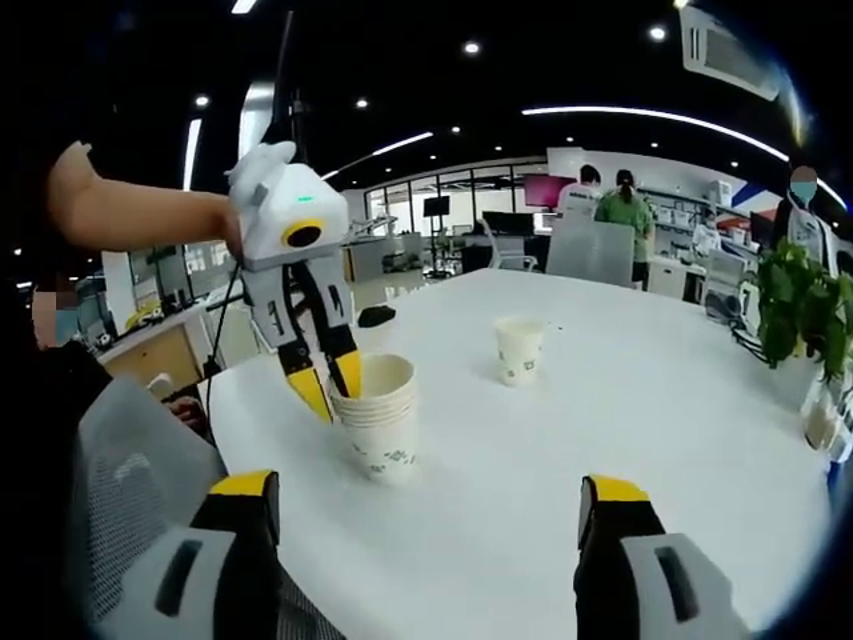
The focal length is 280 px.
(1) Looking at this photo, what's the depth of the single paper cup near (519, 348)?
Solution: 0.346 m
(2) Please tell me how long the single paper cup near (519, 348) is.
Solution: 0.092 m
